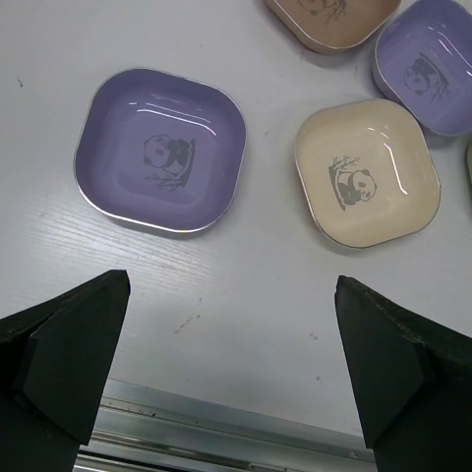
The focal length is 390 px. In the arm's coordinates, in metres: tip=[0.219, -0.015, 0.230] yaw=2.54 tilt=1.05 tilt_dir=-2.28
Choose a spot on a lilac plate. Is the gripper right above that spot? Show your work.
Lilac plate: at (160, 149)
Spot straight below the gripper: (193, 294)
Offset right in the image ≈ -0.037 m
Offset up in the image ≈ 0.138 m
Image right, in the arm's axes = (cos(yaw), sin(yaw)) = (cos(2.54), sin(2.54)) = (-0.824, 0.566)
Image up, in the arm's axes = (-sin(yaw), cos(yaw)) = (-0.566, -0.824)
Move = offset right * image right + offset up * image up = -0.037 * (-0.824, 0.566) + 0.138 * (-0.566, -0.824) = (-0.048, -0.135) m
Target = tip + move = (0.219, -0.015) + (-0.048, -0.135) = (0.171, -0.150) m
Distance to move = sqrt((-0.048)^2 + (-0.135)^2) = 0.143 m
Lined up (within 0.02 m)? 0.143 >= 0.02, so no
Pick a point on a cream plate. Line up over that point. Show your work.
Cream plate: at (366, 169)
Spot straight below the gripper: (193, 294)
Offset right in the image ≈ 0.179 m
Offset up in the image ≈ 0.134 m
Image right, in the arm's axes = (cos(yaw), sin(yaw)) = (cos(2.54), sin(2.54)) = (-0.824, 0.566)
Image up, in the arm's axes = (-sin(yaw), cos(yaw)) = (-0.566, -0.824)
Move = offset right * image right + offset up * image up = 0.179 * (-0.824, 0.566) + 0.134 * (-0.566, -0.824) = (-0.223, -0.009) m
Target = tip + move = (0.219, -0.015) + (-0.223, -0.009) = (-0.004, -0.024) m
Distance to move = sqrt((-0.223)^2 + (-0.009)^2) = 0.223 m
Lined up already (within 0.02 m)? 0.223 >= 0.02, so no
